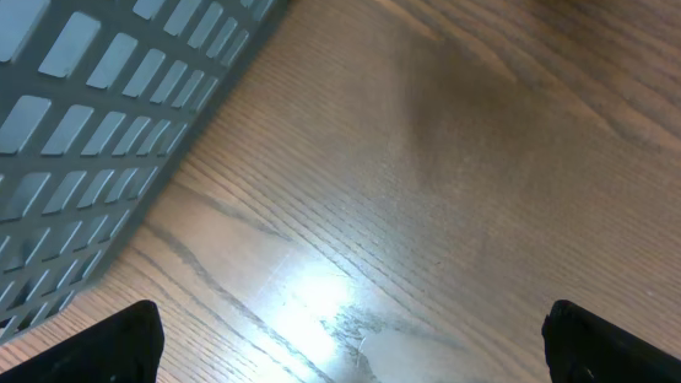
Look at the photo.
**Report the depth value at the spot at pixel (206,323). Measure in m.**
0.323 metres.

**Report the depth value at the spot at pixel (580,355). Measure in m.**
0.077 metres.

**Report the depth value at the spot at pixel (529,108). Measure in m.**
0.278 metres.

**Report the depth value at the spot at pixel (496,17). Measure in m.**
0.281 metres.

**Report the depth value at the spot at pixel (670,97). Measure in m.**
0.262 metres.

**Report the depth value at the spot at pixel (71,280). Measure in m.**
0.288 metres.

